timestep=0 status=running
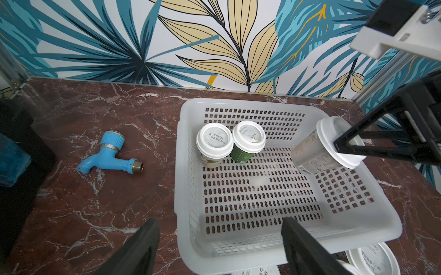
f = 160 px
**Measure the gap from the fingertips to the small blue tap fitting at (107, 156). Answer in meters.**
Roughly 0.29 m.

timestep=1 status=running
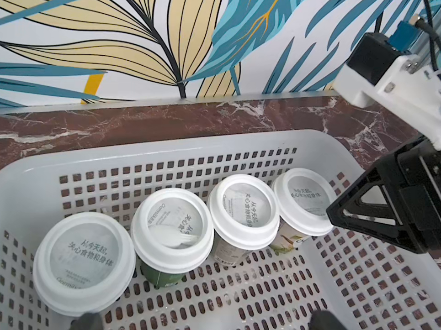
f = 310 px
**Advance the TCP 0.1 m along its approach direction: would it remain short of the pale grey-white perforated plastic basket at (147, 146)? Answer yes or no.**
Yes.

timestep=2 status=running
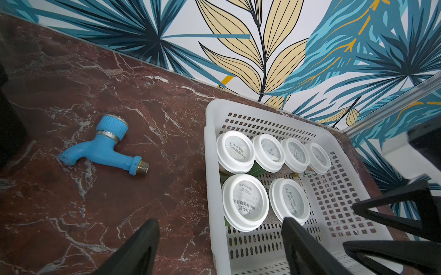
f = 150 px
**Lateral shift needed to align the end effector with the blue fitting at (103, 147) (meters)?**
Around 0.17 m left.

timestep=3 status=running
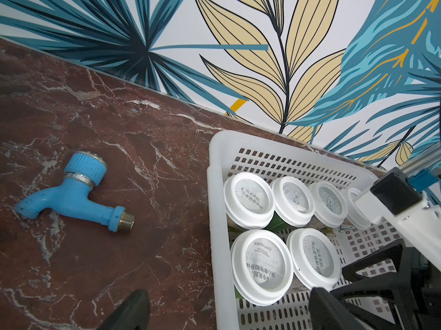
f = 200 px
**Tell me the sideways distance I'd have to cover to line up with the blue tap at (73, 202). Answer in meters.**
It comes to 0.17 m left.

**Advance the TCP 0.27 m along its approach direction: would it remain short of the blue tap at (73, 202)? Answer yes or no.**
No.

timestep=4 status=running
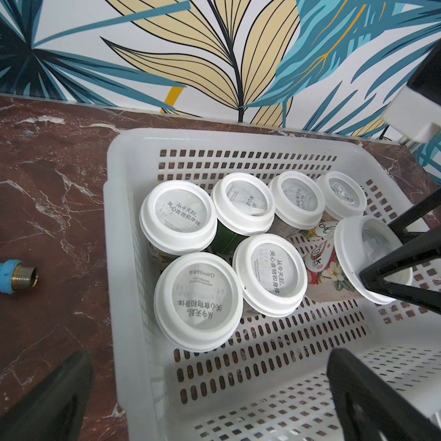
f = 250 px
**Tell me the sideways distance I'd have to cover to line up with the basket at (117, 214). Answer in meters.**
Roughly 0.07 m left.

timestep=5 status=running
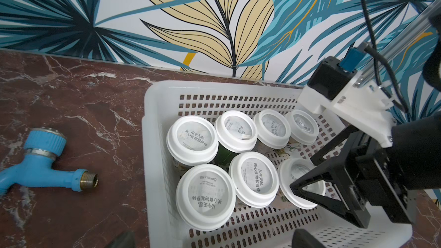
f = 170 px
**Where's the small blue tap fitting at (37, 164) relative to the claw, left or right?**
The small blue tap fitting at (37, 164)? left.

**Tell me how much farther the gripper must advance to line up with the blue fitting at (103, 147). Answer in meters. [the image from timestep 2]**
Looks like 0.13 m.

